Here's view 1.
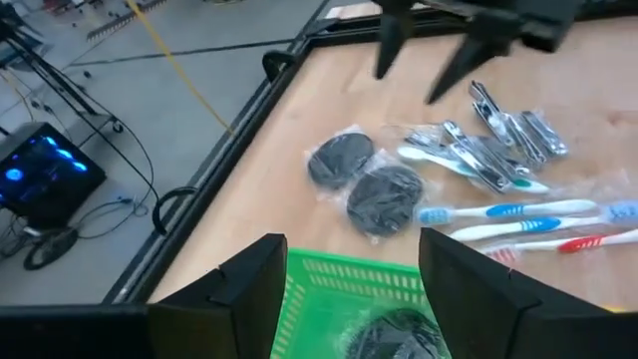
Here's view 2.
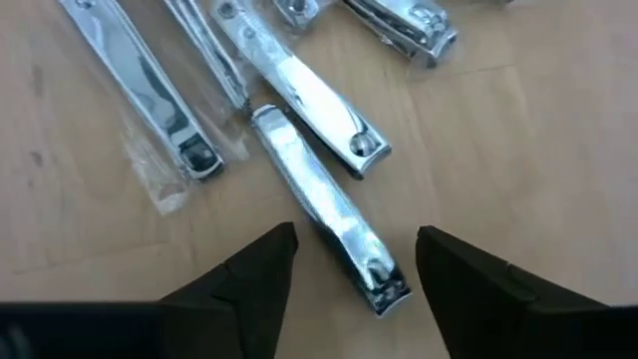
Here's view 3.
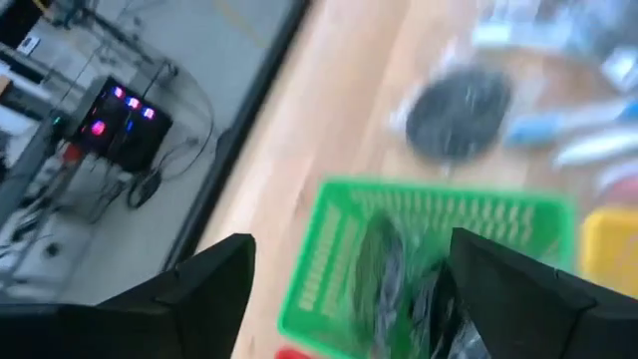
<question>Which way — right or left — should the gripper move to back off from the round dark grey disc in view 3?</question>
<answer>left</answer>
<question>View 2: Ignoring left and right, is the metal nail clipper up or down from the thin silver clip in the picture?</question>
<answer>up</answer>
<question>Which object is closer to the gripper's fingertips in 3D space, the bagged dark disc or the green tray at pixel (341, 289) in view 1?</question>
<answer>the green tray</answer>
